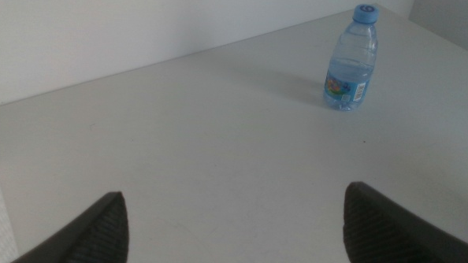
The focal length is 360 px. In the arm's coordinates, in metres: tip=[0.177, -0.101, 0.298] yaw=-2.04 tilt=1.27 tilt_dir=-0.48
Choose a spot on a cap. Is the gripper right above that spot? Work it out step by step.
Cap: pixel (366, 11)
Going straight down, the gripper lands: below the image
Gap right in the image ≈ 0.183 m
Gap up in the image ≈ 0.376 m
Image right, in the arm's axes = (cos(yaw), sin(yaw)) = (cos(-2.04), sin(-2.04)) = (-0.452, -0.892)
Image up, in the arm's axes = (-sin(yaw), cos(yaw)) = (0.892, -0.452)
Move = gap right × image right + gap up × image up = 0.183 × (-0.452, -0.892) + 0.376 × (0.892, -0.452) = (0.253, -0.333) m
New position = tip + move = (0.177, -0.101) + (0.253, -0.333) = (0.430, -0.434) m
Length of the move = √(0.253² + (-0.333)²) = 0.418 m
Lined up (within 0.02 m)? 0.418 ≥ 0.02, so no
